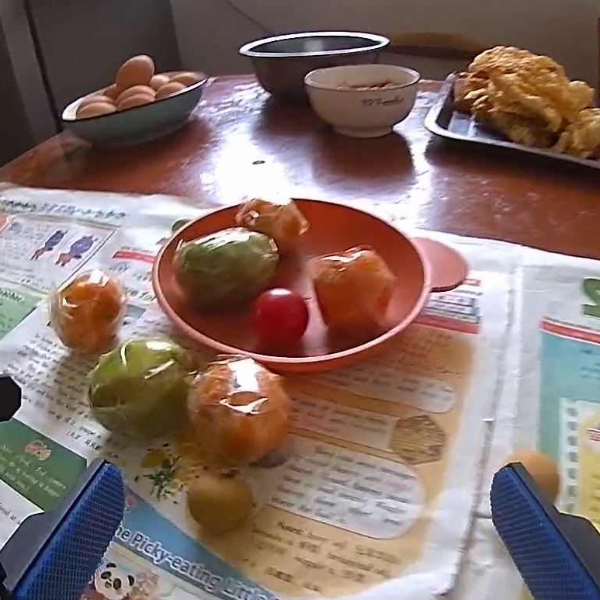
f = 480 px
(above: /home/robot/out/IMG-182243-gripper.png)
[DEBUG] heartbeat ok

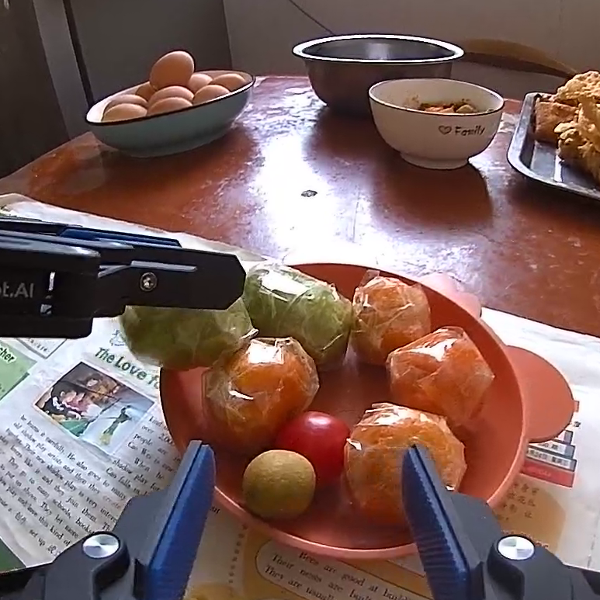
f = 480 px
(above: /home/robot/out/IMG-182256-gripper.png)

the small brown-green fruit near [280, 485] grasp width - 24 millimetres
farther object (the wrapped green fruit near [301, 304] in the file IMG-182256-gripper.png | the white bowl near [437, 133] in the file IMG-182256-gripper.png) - the white bowl
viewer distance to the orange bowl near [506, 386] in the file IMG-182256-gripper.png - 178 millimetres
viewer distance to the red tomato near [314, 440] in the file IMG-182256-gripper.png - 165 millimetres
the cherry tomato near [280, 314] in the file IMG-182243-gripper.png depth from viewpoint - 225 millimetres
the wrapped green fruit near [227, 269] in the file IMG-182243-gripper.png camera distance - 238 millimetres
